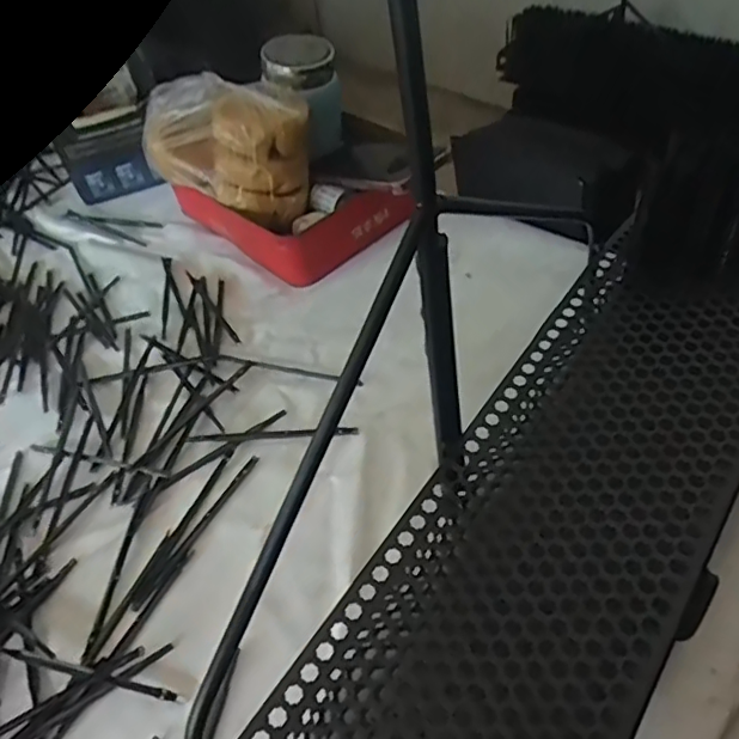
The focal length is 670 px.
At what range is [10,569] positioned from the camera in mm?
467

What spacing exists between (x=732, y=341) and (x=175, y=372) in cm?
42.2

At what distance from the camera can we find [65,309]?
0.667 m

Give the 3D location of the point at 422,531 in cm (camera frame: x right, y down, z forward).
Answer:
(2.9, 8.8, 36.3)

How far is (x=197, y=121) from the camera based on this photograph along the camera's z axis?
645 millimetres

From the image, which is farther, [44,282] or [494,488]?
[44,282]

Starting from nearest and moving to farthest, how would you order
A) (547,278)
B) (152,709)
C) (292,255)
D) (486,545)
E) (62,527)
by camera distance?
(486,545) < (152,709) < (62,527) < (547,278) < (292,255)

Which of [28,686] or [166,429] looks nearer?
[28,686]

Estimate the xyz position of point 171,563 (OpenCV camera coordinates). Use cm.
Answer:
(-13.6, 13.4, 46.0)

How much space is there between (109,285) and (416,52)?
52.9cm

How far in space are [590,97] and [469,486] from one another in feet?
2.517

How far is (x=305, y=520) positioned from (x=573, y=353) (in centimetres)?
21.6

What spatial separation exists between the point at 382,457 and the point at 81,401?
26.2 centimetres

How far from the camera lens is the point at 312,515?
0.475 m

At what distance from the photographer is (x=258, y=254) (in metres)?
0.659

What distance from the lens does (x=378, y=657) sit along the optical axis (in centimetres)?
32.0

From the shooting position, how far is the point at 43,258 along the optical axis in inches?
28.92

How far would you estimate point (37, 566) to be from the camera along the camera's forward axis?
468 mm

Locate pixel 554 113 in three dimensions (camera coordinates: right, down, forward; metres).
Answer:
(0.292, -0.405, 1.055)

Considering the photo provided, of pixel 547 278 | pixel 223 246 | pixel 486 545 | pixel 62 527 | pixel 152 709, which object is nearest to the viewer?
pixel 486 545

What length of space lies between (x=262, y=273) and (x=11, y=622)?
36.9 cm

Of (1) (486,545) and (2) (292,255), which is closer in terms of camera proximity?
(1) (486,545)

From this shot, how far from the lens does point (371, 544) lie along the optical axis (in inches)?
17.75
